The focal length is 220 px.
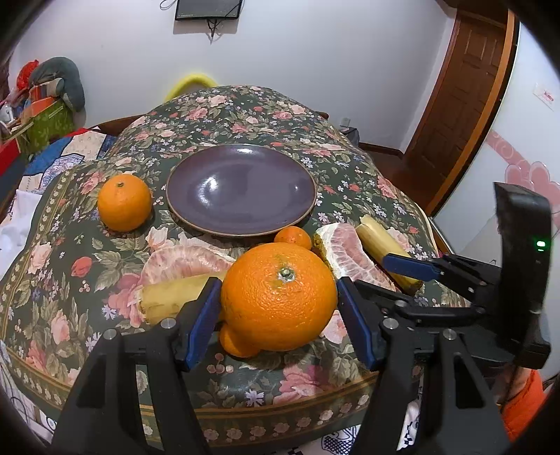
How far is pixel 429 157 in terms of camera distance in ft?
5.50

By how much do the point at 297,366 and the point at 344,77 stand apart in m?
1.82

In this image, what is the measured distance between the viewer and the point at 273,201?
0.27 metres

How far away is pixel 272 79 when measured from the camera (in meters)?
1.26

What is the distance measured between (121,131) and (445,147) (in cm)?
238.2

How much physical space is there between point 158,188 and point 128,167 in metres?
0.08

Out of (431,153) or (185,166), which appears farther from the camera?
(431,153)

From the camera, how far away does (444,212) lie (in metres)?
1.11

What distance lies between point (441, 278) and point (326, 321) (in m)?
0.13

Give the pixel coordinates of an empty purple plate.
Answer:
(242, 189)

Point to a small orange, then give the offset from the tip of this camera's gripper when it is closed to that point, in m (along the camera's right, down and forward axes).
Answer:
(232,344), offset (-0.031, 0.043, -0.007)

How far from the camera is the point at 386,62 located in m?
1.25

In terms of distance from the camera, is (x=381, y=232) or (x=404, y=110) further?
(x=404, y=110)

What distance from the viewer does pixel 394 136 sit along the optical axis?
6.341 ft

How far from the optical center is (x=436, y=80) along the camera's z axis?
1310 mm

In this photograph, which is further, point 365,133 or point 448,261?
point 365,133

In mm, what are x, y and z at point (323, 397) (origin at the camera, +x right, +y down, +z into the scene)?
(32, 128, 120)

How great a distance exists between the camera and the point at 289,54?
1.14 metres

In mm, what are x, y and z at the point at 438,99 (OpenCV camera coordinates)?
(1529, -1218, 1382)
